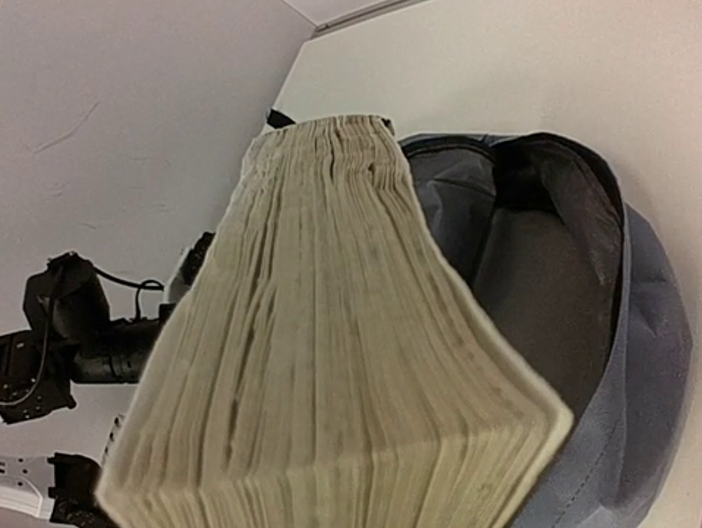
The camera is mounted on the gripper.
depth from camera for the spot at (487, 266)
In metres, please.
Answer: approximately 0.35 m
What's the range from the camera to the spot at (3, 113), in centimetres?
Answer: approximately 55 cm
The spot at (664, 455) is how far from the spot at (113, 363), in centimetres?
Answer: approximately 42 cm
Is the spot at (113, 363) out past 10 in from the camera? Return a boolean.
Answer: true
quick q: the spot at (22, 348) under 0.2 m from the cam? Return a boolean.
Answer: false
